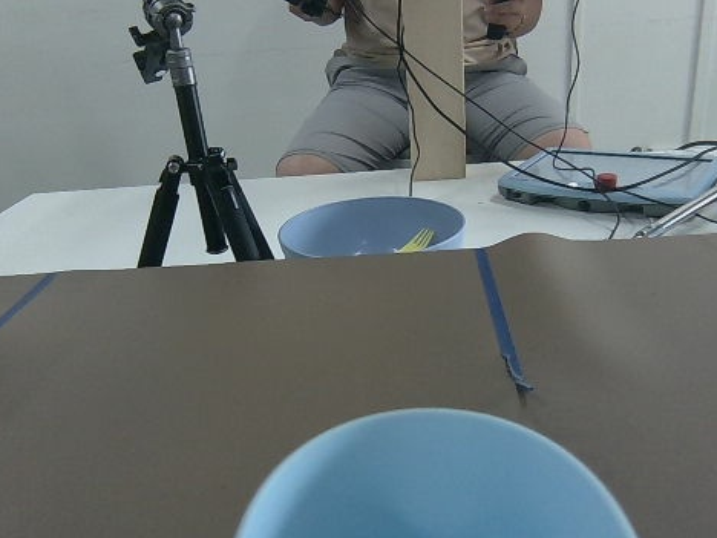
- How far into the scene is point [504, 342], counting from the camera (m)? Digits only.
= 0.486
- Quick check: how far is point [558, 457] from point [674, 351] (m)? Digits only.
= 0.291
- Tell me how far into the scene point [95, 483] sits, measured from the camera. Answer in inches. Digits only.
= 15.1
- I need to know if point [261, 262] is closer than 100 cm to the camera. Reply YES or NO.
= YES
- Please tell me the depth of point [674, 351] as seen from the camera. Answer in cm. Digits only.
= 45.4
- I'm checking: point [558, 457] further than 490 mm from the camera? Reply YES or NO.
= NO
